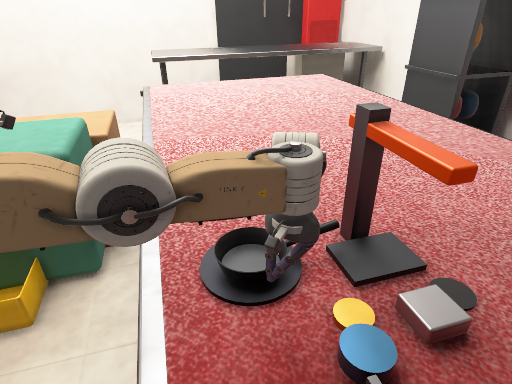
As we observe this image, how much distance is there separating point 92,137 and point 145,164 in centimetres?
227.2

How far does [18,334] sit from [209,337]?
1585 mm

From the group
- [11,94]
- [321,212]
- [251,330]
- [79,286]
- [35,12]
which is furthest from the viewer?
[11,94]

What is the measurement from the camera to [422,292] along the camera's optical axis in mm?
636

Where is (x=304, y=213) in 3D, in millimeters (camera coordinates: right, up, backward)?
(60, -27, -416)

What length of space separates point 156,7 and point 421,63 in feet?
10.82

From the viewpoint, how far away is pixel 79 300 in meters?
1.85

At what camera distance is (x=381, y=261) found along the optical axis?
29.50 inches

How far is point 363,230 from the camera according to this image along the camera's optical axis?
0.82 metres

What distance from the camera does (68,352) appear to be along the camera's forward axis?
1.57 m

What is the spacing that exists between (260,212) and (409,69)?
111.09 inches

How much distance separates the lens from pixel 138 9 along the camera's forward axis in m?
4.18

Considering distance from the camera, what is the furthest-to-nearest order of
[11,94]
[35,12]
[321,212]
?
[11,94]
[35,12]
[321,212]

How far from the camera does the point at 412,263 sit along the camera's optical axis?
742mm

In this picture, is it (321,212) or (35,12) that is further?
(35,12)

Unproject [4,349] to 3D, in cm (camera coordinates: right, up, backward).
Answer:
(-119.3, -74.7, -158.6)

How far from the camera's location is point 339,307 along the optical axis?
63.8cm

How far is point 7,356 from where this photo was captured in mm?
1553

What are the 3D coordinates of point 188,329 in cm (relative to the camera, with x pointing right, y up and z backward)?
(-12.5, -25.4, -61.7)

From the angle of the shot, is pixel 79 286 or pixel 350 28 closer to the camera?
pixel 79 286

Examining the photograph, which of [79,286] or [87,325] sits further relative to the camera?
[79,286]

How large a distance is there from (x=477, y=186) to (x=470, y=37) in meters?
1.64

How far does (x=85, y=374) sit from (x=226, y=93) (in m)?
1.81
